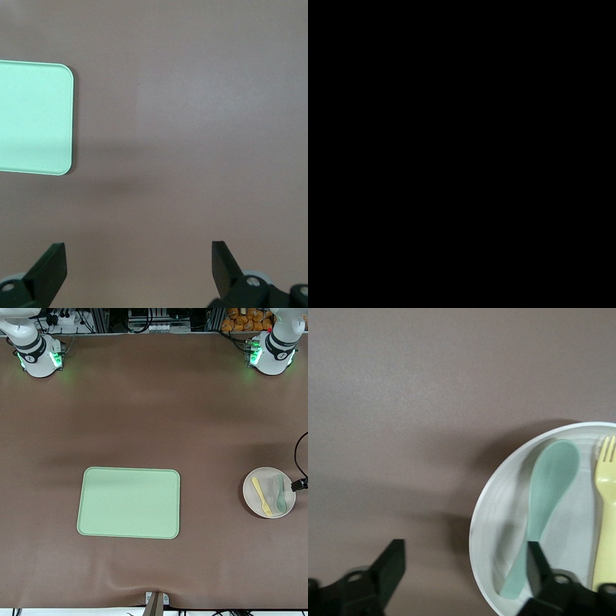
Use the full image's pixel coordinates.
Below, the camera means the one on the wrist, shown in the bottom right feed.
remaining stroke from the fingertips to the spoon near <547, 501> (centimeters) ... 5.1
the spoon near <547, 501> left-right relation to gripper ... right
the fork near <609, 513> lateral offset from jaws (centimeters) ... right by 12.6
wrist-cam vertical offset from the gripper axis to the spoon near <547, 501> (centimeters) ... up by 2.6
